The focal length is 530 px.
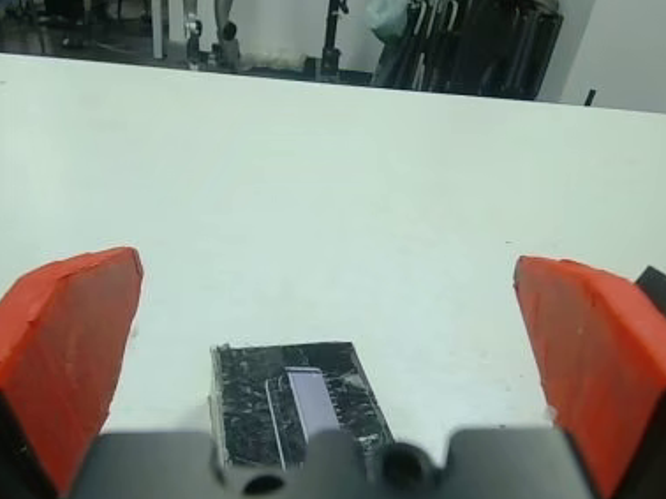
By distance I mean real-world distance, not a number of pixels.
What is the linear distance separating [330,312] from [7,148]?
27.0 cm

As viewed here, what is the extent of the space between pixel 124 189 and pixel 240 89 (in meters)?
0.282

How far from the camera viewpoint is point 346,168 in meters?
0.444

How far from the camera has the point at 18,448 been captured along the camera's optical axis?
7.6cm

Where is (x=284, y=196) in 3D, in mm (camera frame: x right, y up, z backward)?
(-34, 36, -378)

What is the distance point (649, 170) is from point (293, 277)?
0.466m

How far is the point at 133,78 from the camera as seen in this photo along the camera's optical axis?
0.569m

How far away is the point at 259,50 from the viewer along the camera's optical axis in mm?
2859

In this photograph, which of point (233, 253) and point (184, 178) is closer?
point (233, 253)

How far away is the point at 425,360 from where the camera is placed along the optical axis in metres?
0.247

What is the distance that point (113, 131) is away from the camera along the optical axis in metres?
0.436

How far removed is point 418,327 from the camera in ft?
0.884

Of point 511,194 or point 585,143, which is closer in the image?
point 511,194

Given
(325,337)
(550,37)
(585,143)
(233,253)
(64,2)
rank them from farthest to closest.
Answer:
(64,2) → (550,37) → (585,143) → (233,253) → (325,337)

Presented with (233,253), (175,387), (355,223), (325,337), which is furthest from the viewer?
(355,223)

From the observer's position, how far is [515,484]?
5.0cm

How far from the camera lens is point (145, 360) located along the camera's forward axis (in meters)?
0.220

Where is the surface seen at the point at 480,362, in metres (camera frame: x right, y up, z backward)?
(0.071, -0.055, -0.252)

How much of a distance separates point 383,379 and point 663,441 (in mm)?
159

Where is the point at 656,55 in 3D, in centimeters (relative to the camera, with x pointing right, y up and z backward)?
(120.5, 71.6, -207.3)

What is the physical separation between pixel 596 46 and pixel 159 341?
89.09 inches

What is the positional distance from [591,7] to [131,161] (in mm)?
2110

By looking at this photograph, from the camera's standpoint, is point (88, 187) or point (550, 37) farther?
point (550, 37)
